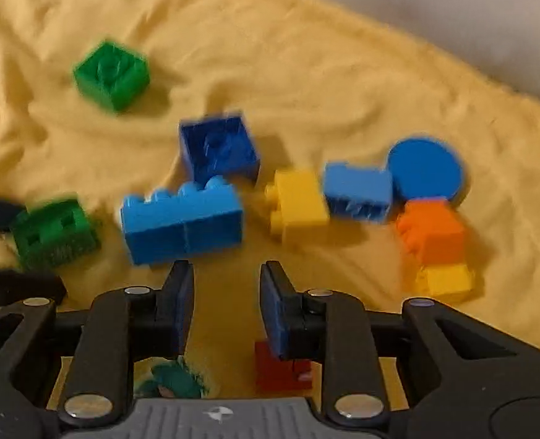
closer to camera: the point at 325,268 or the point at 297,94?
The point at 325,268.
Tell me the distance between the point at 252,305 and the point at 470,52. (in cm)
19.0 cm.
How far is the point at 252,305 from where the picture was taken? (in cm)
18.1 cm.
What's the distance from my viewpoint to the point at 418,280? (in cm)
18.2 cm.
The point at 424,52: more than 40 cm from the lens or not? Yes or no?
No.
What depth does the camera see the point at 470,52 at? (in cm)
24.1 cm.
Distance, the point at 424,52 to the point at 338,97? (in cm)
6.0 cm.
